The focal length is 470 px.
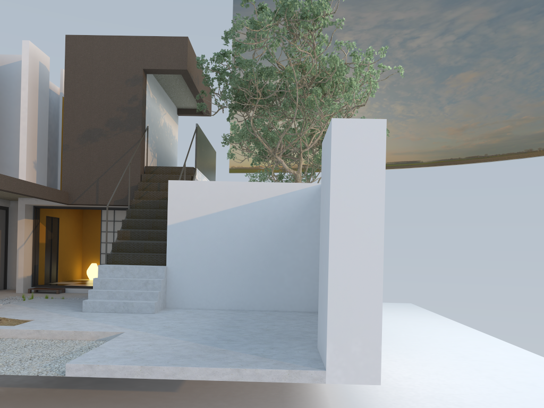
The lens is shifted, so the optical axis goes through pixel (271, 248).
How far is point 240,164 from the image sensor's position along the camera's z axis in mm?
22656

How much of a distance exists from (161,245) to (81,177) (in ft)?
10.5

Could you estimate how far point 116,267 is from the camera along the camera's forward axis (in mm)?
8084

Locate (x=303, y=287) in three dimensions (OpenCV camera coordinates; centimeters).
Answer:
(54, 69, 819)

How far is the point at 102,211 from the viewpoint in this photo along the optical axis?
11188 millimetres

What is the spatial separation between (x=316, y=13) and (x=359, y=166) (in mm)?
4653

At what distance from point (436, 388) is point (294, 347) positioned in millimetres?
2446

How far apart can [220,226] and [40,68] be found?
6.84 metres

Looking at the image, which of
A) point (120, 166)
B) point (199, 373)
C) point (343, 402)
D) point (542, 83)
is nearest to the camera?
point (199, 373)

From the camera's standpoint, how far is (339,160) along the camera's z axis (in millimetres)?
4163

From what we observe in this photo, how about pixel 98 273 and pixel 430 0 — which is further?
pixel 430 0

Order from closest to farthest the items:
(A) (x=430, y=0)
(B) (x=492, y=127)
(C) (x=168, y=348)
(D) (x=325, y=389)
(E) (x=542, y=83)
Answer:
(C) (x=168, y=348)
(D) (x=325, y=389)
(E) (x=542, y=83)
(B) (x=492, y=127)
(A) (x=430, y=0)

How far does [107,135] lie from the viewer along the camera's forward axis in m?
10.4

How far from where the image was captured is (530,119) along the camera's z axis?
17.6m

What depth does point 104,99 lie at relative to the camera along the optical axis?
10.4 metres

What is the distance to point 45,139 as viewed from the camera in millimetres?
11596

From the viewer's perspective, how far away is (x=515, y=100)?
707 inches

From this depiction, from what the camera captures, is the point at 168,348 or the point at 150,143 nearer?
the point at 168,348

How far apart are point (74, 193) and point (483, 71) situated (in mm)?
16376

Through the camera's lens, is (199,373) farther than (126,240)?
No

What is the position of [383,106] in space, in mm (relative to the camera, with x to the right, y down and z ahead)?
(4972, -6305, 20852)

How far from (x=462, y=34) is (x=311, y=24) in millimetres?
14619

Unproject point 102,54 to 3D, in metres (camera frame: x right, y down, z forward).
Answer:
(-3.77, -4.29, 10.42)
